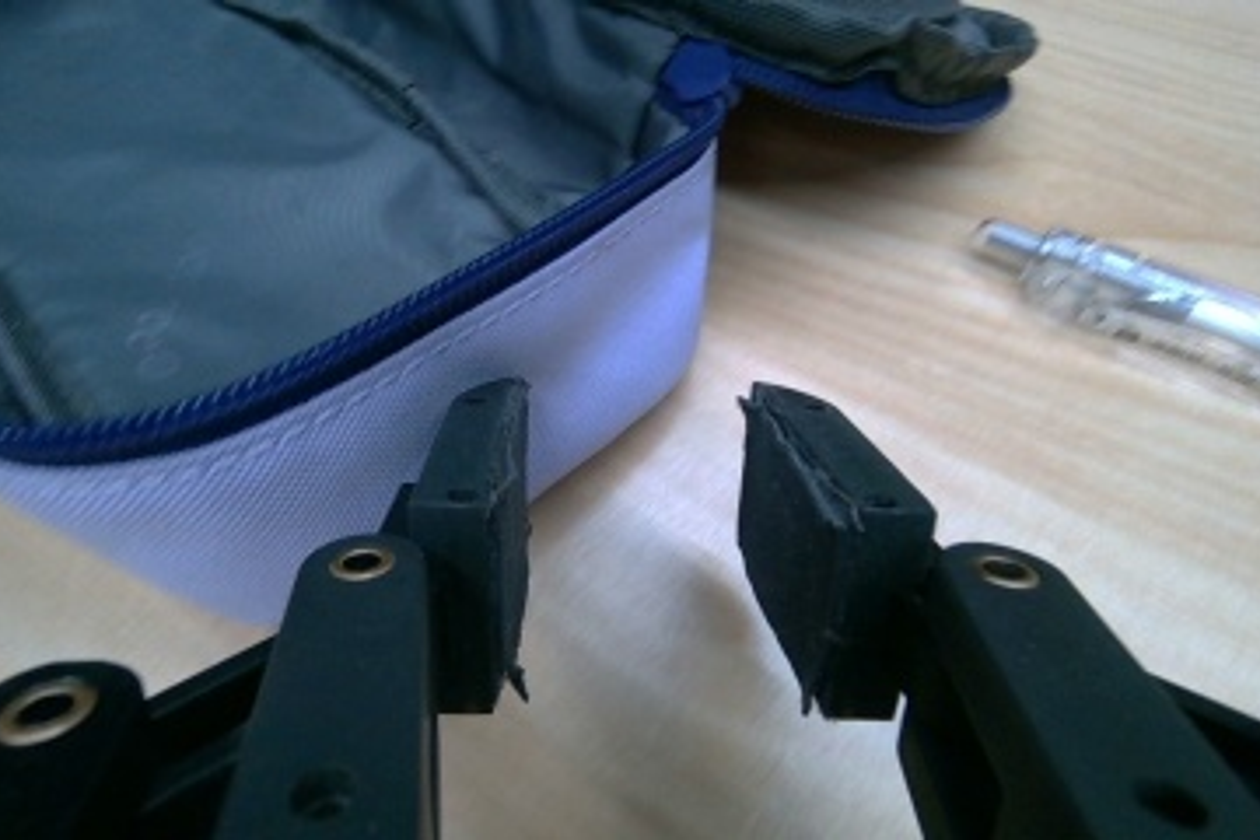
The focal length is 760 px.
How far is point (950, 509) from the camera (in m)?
0.12
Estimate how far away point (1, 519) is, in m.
0.12
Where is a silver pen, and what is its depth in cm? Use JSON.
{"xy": [1090, 281], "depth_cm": 13.9}
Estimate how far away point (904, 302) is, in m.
0.15
